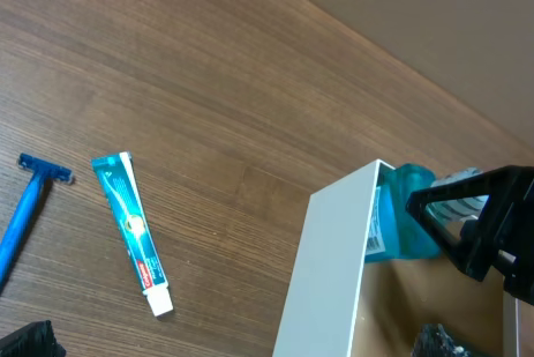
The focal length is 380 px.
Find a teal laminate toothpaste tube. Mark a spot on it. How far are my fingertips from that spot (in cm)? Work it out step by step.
Where the fingertips would meet: pixel (232, 341), depth ≈ 9.5 cm
Teal laminate toothpaste tube: pixel (113, 166), depth ≈ 32.4 cm
Ahead = object depth - fingertip depth = 32.4 - 9.5 = 22.9 cm
Right of the fingertips ≈ -10.5 cm
Down from the fingertips ≈ -7.0 cm
Total distance = sqrt(ahead^2 + right^2 + down^2) = sqrt(22.9^2 + (-10.5)^2 + (-7.0)^2) = 26.1 cm
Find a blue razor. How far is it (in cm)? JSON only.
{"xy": [46, 171], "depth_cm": 29.8}
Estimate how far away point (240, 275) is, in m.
0.354
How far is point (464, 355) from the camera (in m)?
0.075
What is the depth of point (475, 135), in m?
0.585
